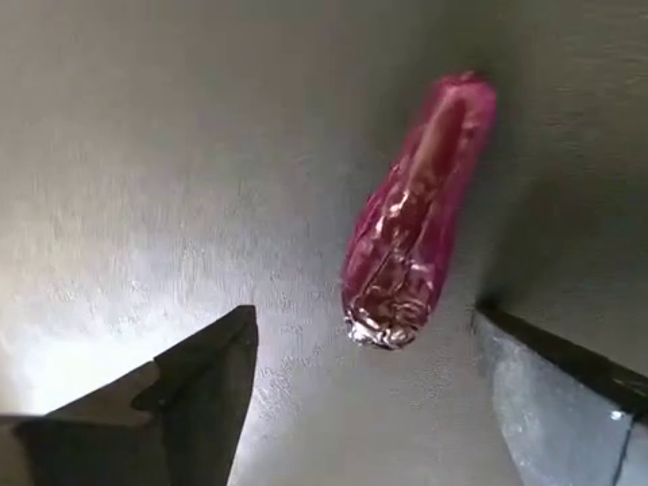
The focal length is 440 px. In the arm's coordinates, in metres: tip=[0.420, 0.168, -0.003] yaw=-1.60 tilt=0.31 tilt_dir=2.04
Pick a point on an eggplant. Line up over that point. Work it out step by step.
Eggplant: at (400, 245)
Spot straight below the gripper: (369, 318)
Error right in the image ≈ 0.008 m
Error up in the image ≈ 0.029 m
Image right, in the arm's axes = (cos(yaw), sin(yaw)) = (cos(-1.60), sin(-1.60)) = (-0.029, -1.000)
Image up, in the arm's axes = (-sin(yaw), cos(yaw)) = (1.000, -0.029)
Move = error right · image right + error up · image up = 0.008 · (-0.029, -1.000) + 0.029 · (1.000, -0.029) = (0.029, -0.009) m
New position = tip + move = (0.420, 0.168) + (0.029, -0.009) = (0.449, 0.159) m
Length of the move = √(0.029² + (-0.009)²) = 0.030 m
Lined up before moving (within 0.02 m)? 0.030 ≥ 0.02, so no
